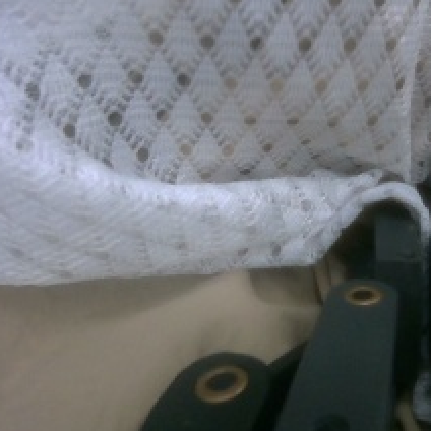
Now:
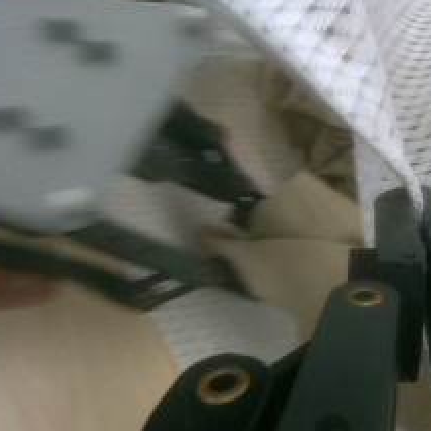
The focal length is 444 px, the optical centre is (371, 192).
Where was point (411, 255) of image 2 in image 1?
on the gripper
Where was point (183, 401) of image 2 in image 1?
on the gripper
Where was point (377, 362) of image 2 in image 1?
on the gripper
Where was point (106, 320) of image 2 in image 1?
out of view
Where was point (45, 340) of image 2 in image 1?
out of view
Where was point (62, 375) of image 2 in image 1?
out of view
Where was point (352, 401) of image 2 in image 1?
on the gripper
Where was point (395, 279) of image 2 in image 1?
on the gripper
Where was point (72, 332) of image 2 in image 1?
out of view
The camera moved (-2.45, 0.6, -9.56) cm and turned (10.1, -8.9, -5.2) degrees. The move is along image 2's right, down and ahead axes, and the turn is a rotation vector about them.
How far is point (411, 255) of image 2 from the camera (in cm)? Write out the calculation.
Same point in image 1: it moves with the camera, so can't triangulate
Depth by eye ≈ 8.1 cm
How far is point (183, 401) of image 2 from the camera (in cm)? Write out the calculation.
Same point in image 1: it moves with the camera, so can't triangulate
Depth by eye ≈ 5.3 cm
